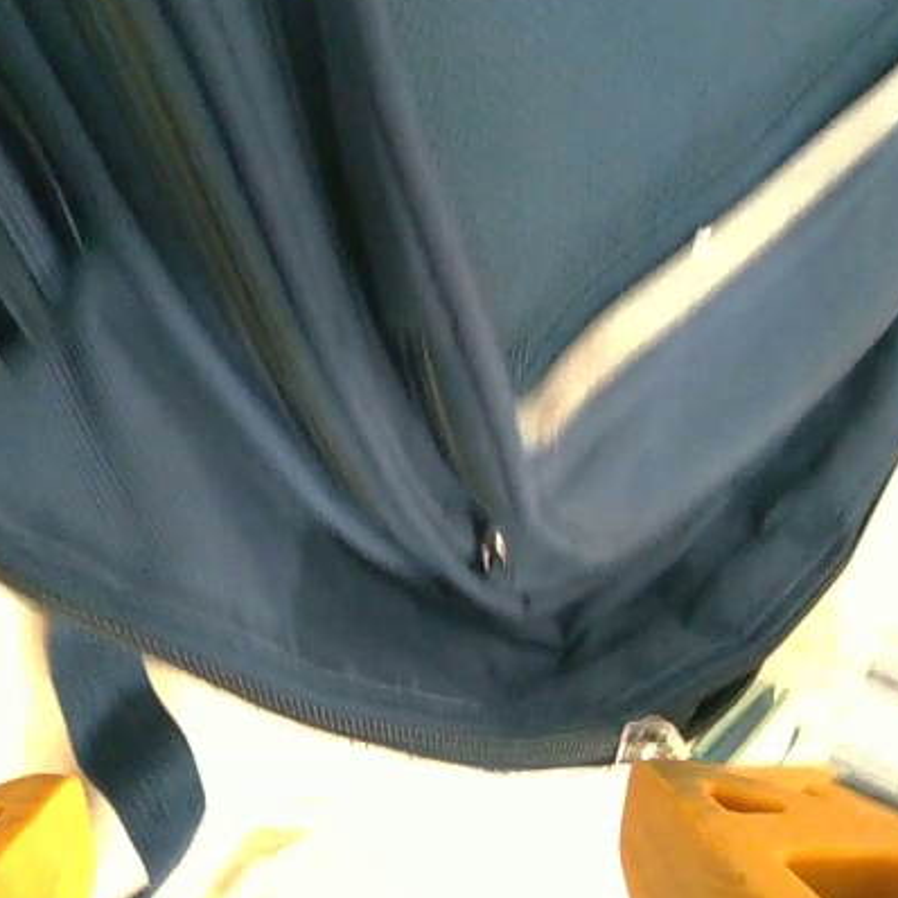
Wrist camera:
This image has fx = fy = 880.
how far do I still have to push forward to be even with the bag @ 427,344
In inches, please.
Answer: 2.3 in
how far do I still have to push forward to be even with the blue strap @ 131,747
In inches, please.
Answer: 3.1 in
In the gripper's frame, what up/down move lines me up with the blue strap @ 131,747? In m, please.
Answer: 0.064 m down
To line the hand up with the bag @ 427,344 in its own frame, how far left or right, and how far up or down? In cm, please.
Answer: 1.2 cm right and 3.3 cm up
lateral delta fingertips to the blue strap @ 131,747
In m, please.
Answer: 0.047 m left
